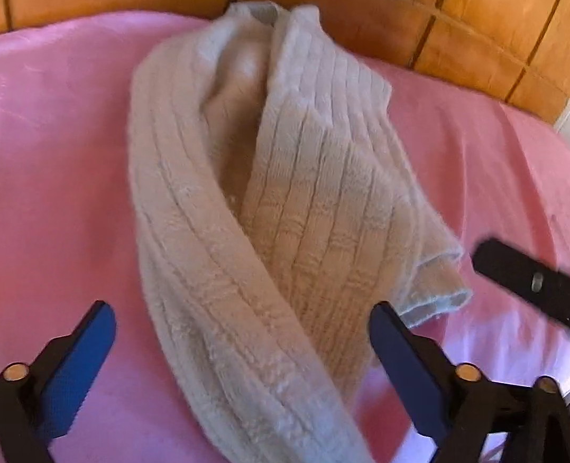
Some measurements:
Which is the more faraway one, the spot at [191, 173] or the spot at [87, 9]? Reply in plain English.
Farther: the spot at [87, 9]
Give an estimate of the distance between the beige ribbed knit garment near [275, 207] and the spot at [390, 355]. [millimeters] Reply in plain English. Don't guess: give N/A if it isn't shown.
It comes to 108 millimeters.
